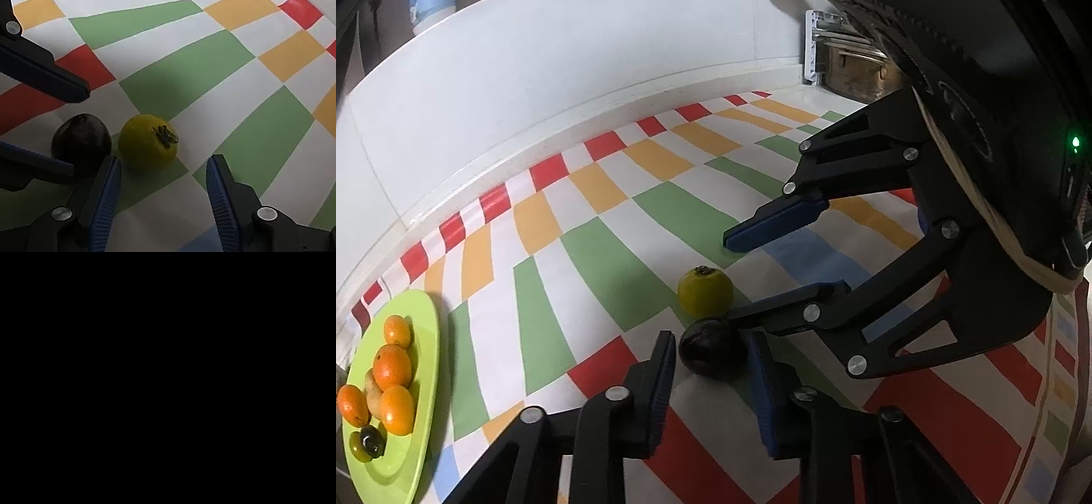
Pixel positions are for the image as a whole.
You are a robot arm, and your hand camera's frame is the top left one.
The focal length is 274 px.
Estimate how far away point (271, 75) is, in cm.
21.0
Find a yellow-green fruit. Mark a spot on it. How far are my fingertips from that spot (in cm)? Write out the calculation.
Where the fingertips would meet: pixel (165, 164), depth ≈ 12.9 cm
Yellow-green fruit: pixel (148, 140), depth ≈ 12.2 cm
Forward = object depth - fingertip depth = 12.2 - 12.9 = -0.7 cm
Right of the fingertips ≈ -0.8 cm
Down from the fingertips ≈ -1.3 cm
Distance = sqrt(forward^2 + right^2 + down^2) = sqrt((-0.7)^2 + (-0.8)^2 + (-1.3)^2) = 1.7 cm
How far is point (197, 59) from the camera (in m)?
0.198
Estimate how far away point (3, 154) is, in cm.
8.3
